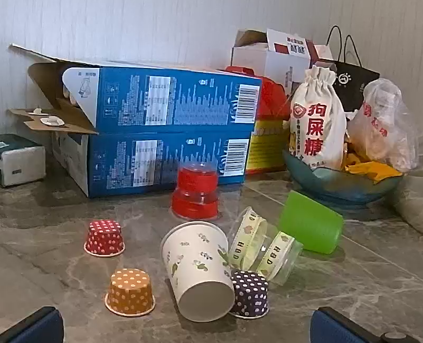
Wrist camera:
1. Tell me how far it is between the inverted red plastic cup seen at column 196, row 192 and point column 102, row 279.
209 mm
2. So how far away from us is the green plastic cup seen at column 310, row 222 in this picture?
495 mm
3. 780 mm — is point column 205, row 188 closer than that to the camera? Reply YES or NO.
YES
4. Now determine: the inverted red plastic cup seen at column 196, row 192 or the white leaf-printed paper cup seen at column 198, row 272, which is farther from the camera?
the inverted red plastic cup
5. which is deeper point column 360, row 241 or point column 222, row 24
point column 222, row 24
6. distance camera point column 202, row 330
339 mm
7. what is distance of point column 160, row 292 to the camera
389 mm
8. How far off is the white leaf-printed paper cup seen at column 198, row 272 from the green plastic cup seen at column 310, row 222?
210 mm
